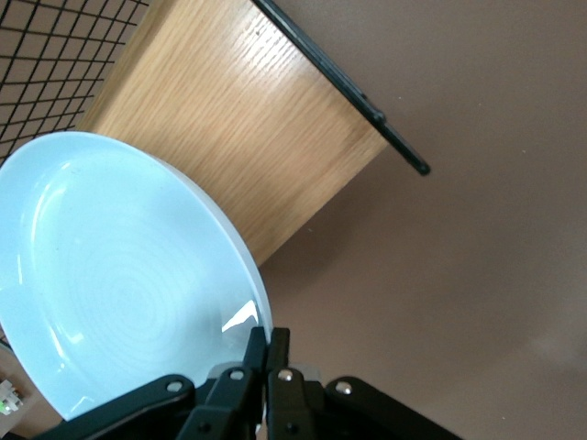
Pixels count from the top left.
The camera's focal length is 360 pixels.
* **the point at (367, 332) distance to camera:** 0.46 m
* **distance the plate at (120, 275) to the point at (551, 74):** 0.40 m
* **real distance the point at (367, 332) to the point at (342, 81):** 0.40 m
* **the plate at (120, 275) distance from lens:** 0.18 m
